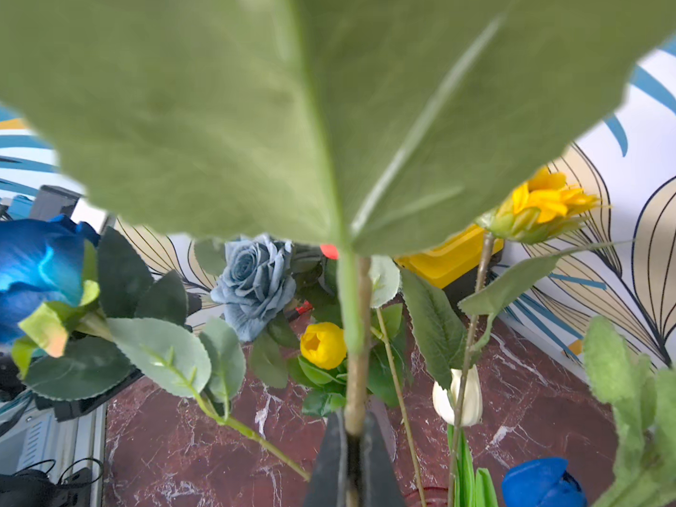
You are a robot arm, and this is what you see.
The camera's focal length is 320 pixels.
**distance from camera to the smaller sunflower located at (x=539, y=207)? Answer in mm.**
I'd say 149 millimeters.

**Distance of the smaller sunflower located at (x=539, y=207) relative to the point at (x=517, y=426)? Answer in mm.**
446 millimeters or so.

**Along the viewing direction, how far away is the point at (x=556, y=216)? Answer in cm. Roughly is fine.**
Close to 15 centimeters.

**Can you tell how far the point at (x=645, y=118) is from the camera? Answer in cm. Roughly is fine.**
Somewhere near 34 centimeters.

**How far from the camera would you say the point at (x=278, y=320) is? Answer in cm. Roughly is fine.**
About 27 centimeters.

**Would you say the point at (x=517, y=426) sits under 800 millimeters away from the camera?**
Yes.

